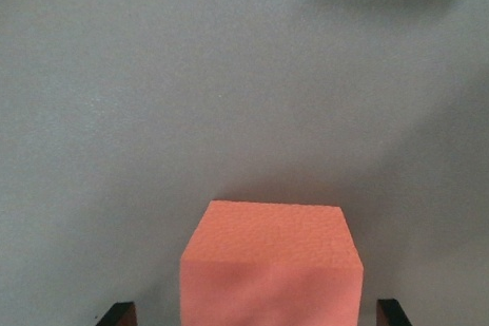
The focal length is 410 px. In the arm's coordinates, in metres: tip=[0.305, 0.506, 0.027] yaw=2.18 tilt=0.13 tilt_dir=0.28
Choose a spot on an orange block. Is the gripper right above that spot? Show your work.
Orange block: pixel (267, 308)
Going straight down, the gripper lands at: (258, 306)
Offset right in the picture ≈ 0.006 m
Offset up in the picture ≈ 0.025 m
Picture right, in the arm's axes = (cos(yaw), sin(yaw)) = (cos(2.18), sin(2.18)) = (-0.572, 0.820)
Picture up, in the arm's axes = (-sin(yaw), cos(yaw)) = (-0.820, -0.572)
Move = offset right × picture right + offset up × picture up = 0.006 × (-0.572, 0.820) + 0.025 × (-0.820, -0.572) = (-0.024, -0.009) m
Target = tip + move = (0.305, 0.506) + (-0.024, -0.009) = (0.281, 0.497) m
Length of the move = √((-0.024)² + (-0.009)²) = 0.026 m
Lined up (within 0.02 m)? 0.026 ≥ 0.02, so no
